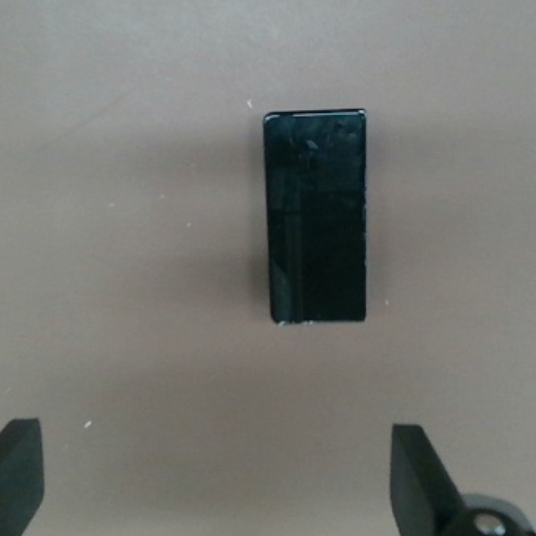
the phone lateral offset from the gripper axis (inches; count right as positive) = 2.1
vertical end effector jog to the phone in wrist frame (inches; count down as positive) = -1.3
viewer distance to the phone (inches) = 16.8
